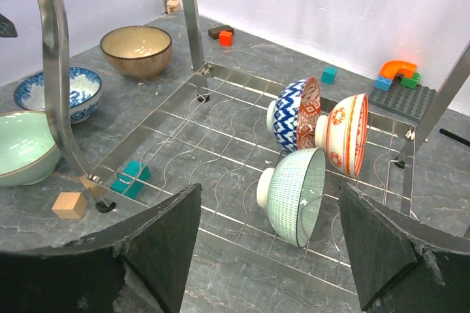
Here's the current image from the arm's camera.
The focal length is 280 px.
### Determine if the end effector, advanced 330 millimeters along its pointing direction, would still be short of the pale green bowl at x=29, y=153. True or false?
False.

### Which way to the pale green bowl at x=29, y=153 from the tool tip, left or right?
Left.

